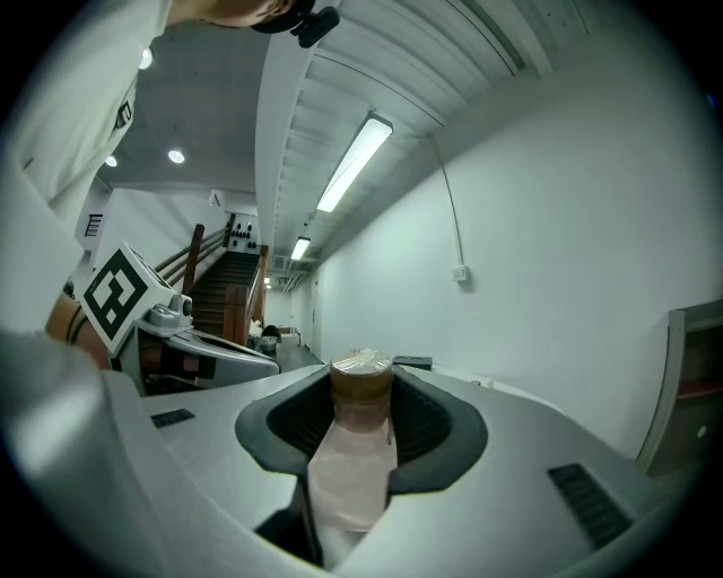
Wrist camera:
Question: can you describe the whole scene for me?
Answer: it's a fisheye view from a gripper in a room with white walls and long ceiling lights. a person in a light top is close by on the left, near a cube with a black and white marker on it. a staircase with wooden railings is visible further back.

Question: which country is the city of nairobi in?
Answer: kenya

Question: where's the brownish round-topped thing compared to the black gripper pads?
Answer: the brownish round-topped thing is between the black gripper pads.

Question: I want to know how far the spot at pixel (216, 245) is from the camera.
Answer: 3.91 meters

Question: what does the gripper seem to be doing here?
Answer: holding a brownish, rounded object

